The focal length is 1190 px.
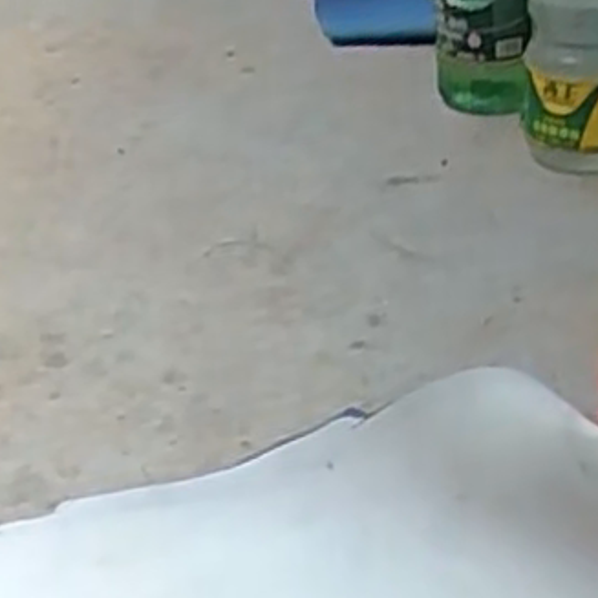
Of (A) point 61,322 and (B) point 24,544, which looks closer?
(B) point 24,544

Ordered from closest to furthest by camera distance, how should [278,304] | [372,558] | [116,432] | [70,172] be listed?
[372,558]
[116,432]
[278,304]
[70,172]

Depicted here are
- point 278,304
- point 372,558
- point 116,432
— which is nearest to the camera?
point 372,558

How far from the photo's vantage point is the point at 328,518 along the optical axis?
1.04m

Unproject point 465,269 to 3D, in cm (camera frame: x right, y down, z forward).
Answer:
(19.9, -3.5, 142.0)

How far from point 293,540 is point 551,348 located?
43.5cm

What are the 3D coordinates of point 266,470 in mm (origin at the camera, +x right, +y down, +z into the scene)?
(-31, 160, 1102)

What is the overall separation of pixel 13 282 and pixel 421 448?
0.69 metres

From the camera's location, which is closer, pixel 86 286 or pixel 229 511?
pixel 229 511

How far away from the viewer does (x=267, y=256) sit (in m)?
1.45

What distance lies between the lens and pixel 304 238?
57.43 inches

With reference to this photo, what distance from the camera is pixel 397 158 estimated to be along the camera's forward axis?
5.377 ft

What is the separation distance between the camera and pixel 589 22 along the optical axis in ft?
5.04

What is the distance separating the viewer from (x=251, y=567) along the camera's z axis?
1012 mm

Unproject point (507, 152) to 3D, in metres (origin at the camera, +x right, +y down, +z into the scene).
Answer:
(0.293, -0.205, 1.680)

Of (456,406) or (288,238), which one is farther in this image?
(288,238)

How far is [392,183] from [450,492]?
2.205 ft

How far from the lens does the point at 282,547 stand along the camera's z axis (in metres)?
1.02

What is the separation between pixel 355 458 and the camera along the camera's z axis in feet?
3.53

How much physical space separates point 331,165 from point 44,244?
0.40 metres

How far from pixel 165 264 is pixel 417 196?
360 millimetres

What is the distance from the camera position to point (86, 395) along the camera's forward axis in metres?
1.28

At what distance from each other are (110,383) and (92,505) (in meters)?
0.21
